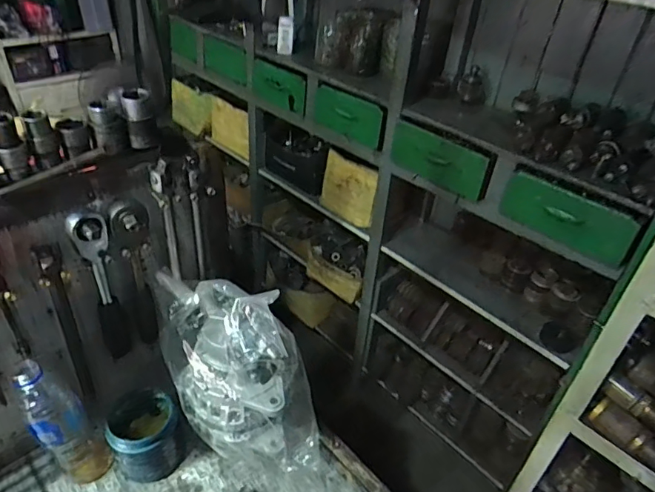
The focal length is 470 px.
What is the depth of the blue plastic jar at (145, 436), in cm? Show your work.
Edges: (145, 389), (145, 483)
Physical span across the view ≈ 13.2 cm
Span in the image = 483 - 389 = 94 px
Distance = focal length × physical span / span in the image = 470 × 13.2 / 94 = 66.0 cm
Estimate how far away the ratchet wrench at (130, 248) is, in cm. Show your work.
Edges: (122, 199), (154, 342)
Physical span across the view ≈ 19.4 cm
Span in the image = √((154 - 122)² + (342 - 199)²) = 147 px
Distance = focal length × physical span / span in the image = 470 × 19.4 / 147 = 62.0 cm
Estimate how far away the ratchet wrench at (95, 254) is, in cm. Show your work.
Edges: (80, 211), (128, 352)
Physical span across the view ≈ 19.2 cm
Span in the image = √((128 - 80)² + (352 - 211)²) = 149 px
Distance = focal length × physical span / span in the image = 470 × 19.2 / 149 = 60.6 cm
